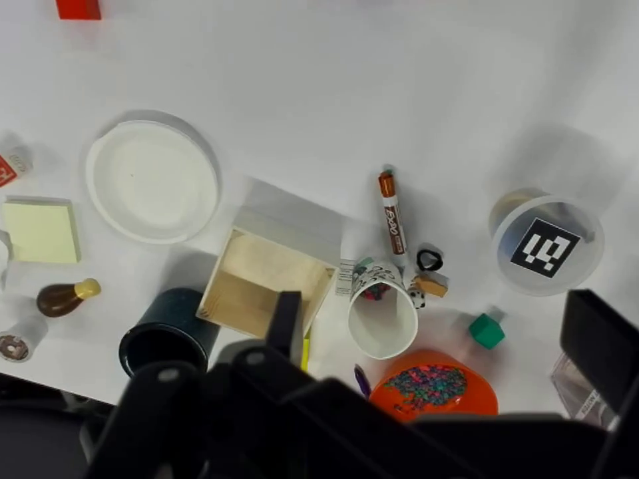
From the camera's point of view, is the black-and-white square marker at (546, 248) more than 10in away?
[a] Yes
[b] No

a

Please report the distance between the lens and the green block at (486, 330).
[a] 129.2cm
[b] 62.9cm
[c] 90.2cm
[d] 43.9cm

b

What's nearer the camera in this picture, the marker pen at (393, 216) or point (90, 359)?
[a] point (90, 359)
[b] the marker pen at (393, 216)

b

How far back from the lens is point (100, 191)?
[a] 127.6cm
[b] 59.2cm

b

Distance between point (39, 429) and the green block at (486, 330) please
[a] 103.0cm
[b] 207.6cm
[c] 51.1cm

a

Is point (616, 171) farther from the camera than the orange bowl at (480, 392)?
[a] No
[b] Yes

a

